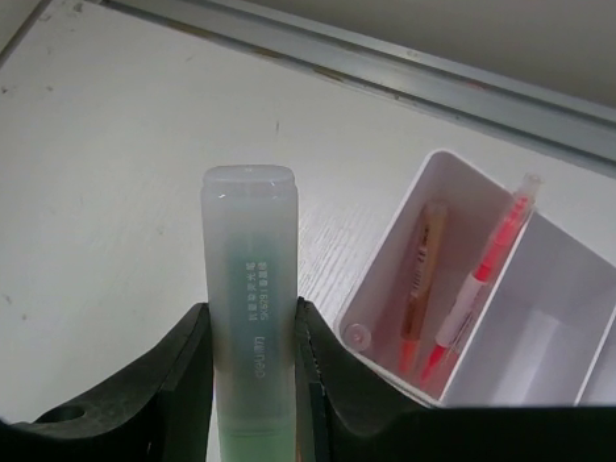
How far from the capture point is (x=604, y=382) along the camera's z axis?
0.301m

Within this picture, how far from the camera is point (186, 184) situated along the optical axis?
38.7 cm

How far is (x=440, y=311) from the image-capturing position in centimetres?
28.1

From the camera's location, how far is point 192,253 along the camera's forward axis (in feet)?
1.200

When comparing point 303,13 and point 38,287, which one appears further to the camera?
point 303,13

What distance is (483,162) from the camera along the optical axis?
1.201ft

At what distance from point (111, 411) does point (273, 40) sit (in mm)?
423

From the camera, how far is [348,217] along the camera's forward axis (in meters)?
0.362

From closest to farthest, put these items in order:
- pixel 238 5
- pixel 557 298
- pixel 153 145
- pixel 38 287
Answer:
pixel 557 298
pixel 38 287
pixel 153 145
pixel 238 5

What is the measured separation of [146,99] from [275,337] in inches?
13.18

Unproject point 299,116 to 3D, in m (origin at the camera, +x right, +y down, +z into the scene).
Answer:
(-0.007, -0.086, 0.397)

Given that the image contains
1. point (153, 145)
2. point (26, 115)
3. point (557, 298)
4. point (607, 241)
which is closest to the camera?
point (557, 298)

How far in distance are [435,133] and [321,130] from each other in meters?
0.081

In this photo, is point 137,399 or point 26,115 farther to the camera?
point 26,115

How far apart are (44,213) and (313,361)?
36.1 centimetres

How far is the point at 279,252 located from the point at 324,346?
0.033 meters

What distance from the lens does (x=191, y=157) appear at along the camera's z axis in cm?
39.5

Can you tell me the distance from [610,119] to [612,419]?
41.2 cm

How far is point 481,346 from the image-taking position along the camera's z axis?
12.41 inches

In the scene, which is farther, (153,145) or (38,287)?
(153,145)

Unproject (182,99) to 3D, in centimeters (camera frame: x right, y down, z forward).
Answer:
(-10.2, -10.6, 41.7)

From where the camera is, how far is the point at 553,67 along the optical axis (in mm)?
393

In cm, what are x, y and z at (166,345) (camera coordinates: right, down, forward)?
(-3.0, 2.4, 10.7)
